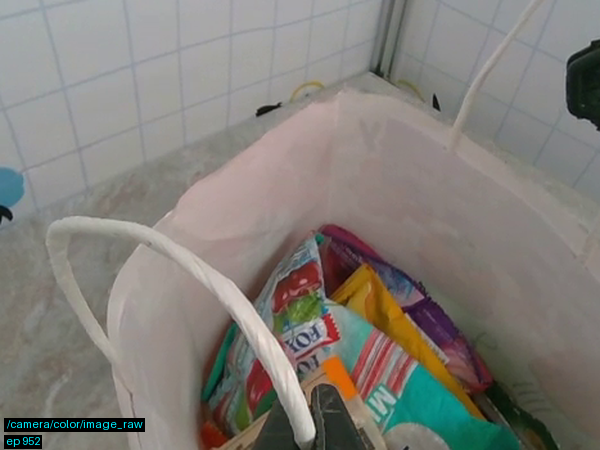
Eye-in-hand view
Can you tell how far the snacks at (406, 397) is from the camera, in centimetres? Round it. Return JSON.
{"answer_cm": 22}
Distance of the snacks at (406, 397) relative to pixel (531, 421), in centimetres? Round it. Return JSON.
{"answer_cm": 10}
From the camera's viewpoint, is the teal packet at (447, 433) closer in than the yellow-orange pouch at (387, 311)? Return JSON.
{"answer": true}
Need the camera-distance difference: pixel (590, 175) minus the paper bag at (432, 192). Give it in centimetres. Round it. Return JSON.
{"answer_cm": 44}
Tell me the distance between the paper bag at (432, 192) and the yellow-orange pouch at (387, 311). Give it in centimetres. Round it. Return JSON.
{"answer_cm": 7}
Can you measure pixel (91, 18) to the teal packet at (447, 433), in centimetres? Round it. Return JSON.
{"answer_cm": 49}
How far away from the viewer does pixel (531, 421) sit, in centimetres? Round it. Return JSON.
{"answer_cm": 26}
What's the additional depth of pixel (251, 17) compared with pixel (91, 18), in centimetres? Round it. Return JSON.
{"answer_cm": 14}
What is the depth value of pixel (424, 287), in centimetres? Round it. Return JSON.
{"answer_cm": 29}
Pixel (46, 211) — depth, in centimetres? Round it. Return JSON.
{"answer_cm": 54}
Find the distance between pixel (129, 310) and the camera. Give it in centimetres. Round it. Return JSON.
{"answer_cm": 19}
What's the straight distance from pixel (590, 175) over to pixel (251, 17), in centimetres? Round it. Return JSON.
{"answer_cm": 51}
